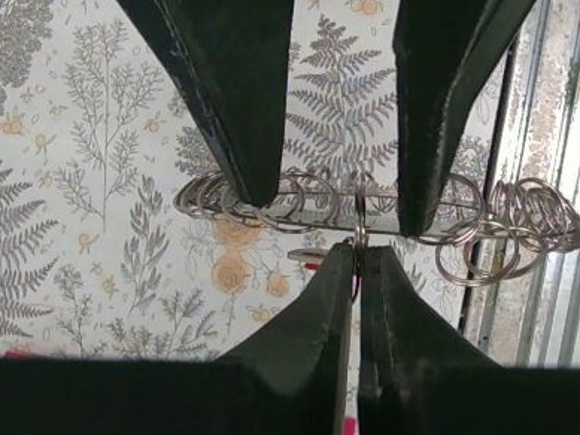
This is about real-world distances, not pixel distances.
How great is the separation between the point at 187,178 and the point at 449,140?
1.244 ft

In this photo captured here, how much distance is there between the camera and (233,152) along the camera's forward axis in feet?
0.412

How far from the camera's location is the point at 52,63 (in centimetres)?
48.8

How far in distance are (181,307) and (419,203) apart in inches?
15.09

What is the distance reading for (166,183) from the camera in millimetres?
472

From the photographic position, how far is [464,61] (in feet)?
0.289

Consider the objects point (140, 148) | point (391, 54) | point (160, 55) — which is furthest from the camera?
point (140, 148)

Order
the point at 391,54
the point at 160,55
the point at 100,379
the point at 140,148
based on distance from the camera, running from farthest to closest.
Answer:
the point at 140,148, the point at 391,54, the point at 160,55, the point at 100,379

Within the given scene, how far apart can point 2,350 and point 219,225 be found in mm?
211

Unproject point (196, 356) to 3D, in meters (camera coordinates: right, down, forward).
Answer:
(-0.072, 0.108, 0.474)

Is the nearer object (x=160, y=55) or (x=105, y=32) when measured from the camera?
(x=160, y=55)

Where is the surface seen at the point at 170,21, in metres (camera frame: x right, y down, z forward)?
(-0.020, -0.034, 0.101)

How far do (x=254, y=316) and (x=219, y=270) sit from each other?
0.045m

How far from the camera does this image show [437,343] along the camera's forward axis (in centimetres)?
8.1

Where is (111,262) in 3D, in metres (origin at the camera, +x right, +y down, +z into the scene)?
(-0.140, 0.035, 0.486)

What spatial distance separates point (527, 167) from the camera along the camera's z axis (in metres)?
0.408

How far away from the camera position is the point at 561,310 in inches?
16.03

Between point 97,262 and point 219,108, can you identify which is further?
point 97,262

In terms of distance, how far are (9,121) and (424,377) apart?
528 millimetres

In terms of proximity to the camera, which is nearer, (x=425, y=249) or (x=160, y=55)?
(x=160, y=55)

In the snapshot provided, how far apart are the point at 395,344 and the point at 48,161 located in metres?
0.466

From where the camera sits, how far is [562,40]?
1.301 ft

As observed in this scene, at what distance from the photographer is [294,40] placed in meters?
0.443
